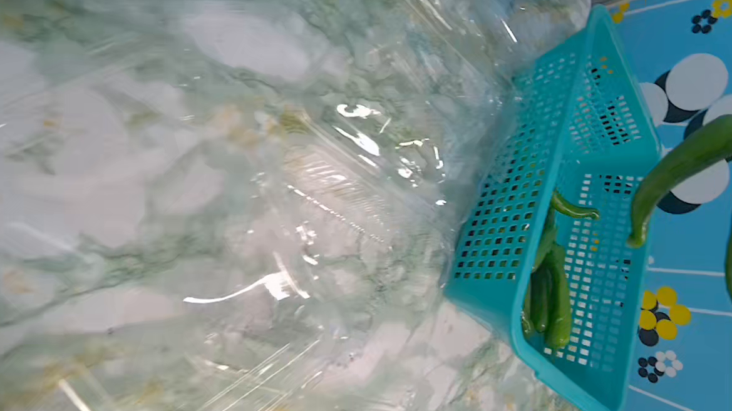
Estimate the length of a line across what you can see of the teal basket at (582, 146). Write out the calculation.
True size ≈ 30.3 cm
Edge pixels: (532, 368), (584, 29)
Apparent size = sqrt((584 - 532)^2 + (368 - 29)^2) = 343 px
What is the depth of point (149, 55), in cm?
23.6
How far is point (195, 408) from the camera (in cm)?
25.1
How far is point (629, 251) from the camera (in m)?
0.531
